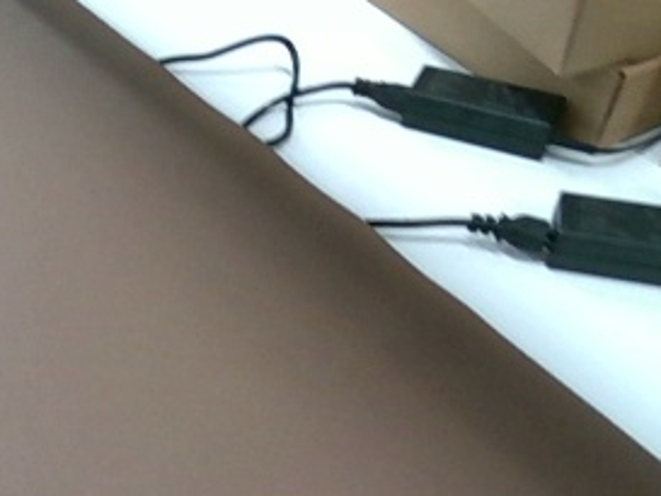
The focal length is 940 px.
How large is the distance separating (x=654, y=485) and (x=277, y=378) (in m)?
0.203

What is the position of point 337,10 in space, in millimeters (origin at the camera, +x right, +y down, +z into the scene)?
(2, -208, 879)

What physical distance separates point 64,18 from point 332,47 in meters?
0.233

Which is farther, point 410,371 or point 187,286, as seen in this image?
point 187,286

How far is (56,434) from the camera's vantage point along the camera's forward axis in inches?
19.03

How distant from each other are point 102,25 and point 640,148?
440 millimetres

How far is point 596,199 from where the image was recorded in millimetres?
637

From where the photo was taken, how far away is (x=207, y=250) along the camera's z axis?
606mm

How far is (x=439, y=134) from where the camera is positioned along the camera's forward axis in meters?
0.736

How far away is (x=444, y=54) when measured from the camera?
0.821 meters

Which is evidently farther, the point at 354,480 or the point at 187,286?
the point at 187,286

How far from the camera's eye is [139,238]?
60.9 cm

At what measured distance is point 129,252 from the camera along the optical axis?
598mm

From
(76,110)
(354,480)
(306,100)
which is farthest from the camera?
(306,100)

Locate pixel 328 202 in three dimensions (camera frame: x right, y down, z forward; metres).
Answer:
(-0.004, -0.030, 0.652)

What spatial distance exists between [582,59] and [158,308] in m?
0.331

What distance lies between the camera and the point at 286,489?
47.1cm

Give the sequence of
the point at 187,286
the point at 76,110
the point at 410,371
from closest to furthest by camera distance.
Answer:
the point at 410,371
the point at 187,286
the point at 76,110

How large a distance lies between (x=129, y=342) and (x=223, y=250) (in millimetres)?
99

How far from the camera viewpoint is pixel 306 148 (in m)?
0.712

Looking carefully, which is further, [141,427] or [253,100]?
[253,100]

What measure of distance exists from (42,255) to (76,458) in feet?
0.545

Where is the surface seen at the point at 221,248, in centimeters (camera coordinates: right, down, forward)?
(-7.1, 0.0, 60.9)
